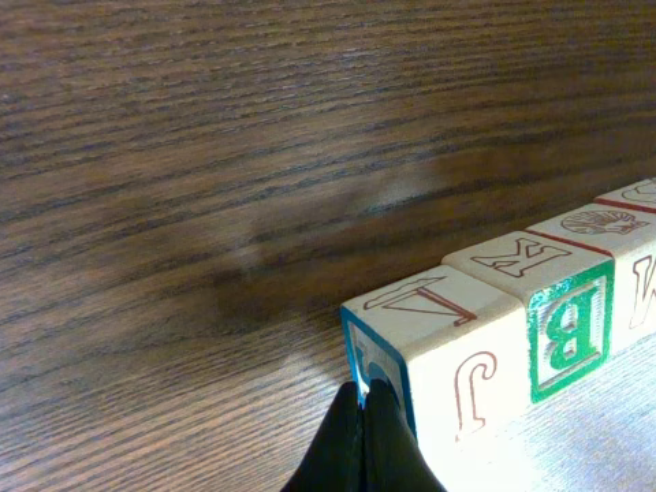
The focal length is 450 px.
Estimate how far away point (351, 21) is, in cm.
9.3
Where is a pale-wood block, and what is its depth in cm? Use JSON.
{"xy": [637, 237], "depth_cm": 11.3}
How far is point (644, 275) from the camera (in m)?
0.113
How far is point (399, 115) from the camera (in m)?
0.104
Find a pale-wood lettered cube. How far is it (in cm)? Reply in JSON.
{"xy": [559, 275], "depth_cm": 10.1}
